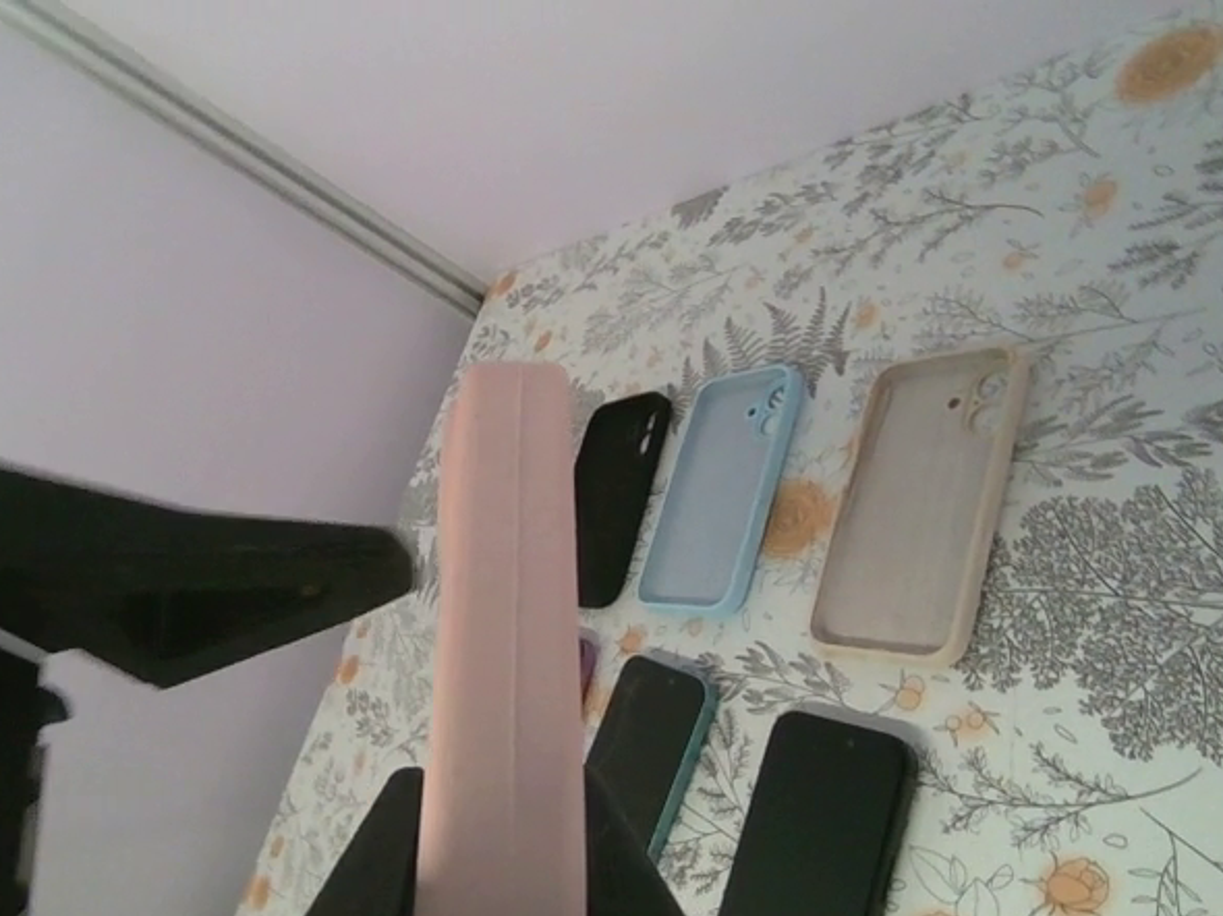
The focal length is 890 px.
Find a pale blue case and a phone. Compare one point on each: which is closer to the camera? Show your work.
Pale blue case: at (693, 581), depth ≈ 50.8 cm
Phone: at (803, 900), depth ≈ 36.6 cm
Depths: 36.6 < 50.8
Closer: phone
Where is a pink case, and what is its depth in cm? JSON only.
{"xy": [504, 809], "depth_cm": 6.3}
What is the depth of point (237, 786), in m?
0.852
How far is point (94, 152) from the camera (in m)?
0.780
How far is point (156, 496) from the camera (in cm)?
81.2
